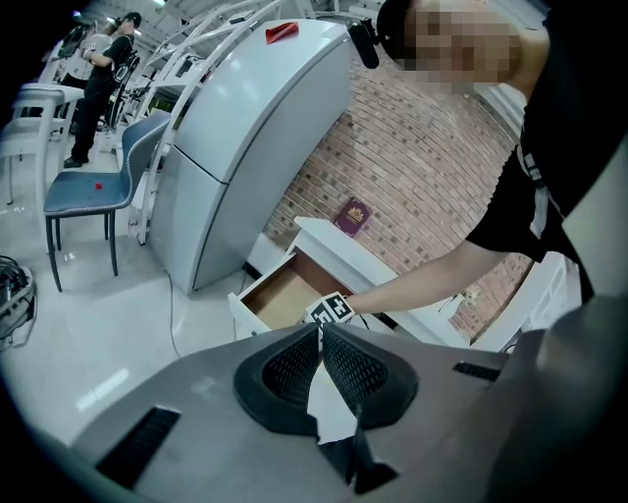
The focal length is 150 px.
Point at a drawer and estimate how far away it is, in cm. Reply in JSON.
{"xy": [276, 301], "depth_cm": 49.0}
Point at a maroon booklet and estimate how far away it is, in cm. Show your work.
Position in the image: (354, 215)
Endpoints: (342, 209), (363, 224)
Size in pixels = sqrt((363 - 342)^2 + (224 - 209)^2) = 26 px
Physical size: about 16.0 cm
Depth = focal length * physical size / size in pixels = 150 * 16.0 / 26 = 92.3 cm
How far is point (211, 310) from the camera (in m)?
0.72
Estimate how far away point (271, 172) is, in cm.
67.6
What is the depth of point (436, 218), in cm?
82.1
